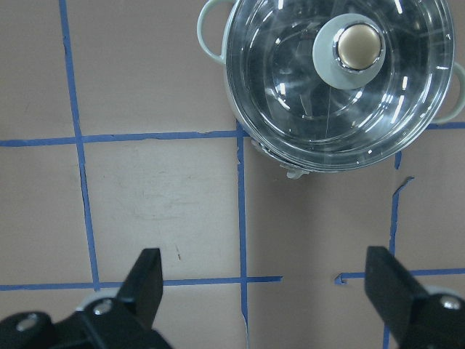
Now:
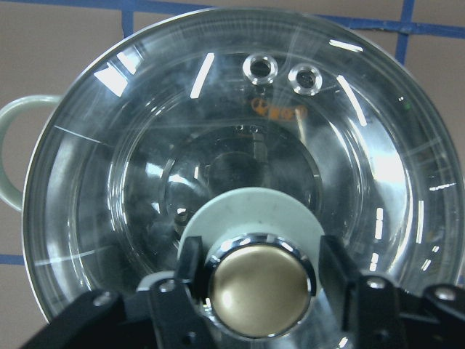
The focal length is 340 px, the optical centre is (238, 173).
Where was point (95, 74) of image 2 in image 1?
out of view
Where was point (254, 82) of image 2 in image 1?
out of view
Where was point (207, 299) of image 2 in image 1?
[336, 55]
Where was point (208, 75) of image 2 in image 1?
out of view
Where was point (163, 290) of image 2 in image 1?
on the gripper
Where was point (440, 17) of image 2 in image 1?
out of view
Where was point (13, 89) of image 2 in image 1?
[164, 20]
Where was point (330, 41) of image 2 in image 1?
out of view
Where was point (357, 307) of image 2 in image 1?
on the gripper
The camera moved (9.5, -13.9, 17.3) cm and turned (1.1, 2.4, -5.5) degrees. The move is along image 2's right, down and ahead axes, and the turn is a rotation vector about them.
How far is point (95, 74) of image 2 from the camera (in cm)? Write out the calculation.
In image 1: out of view, so can't triangulate
Depth by eye ≈ 17.0 cm
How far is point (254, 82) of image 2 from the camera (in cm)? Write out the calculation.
In image 1: out of view, so can't triangulate
Depth by eye ≈ 18.9 cm
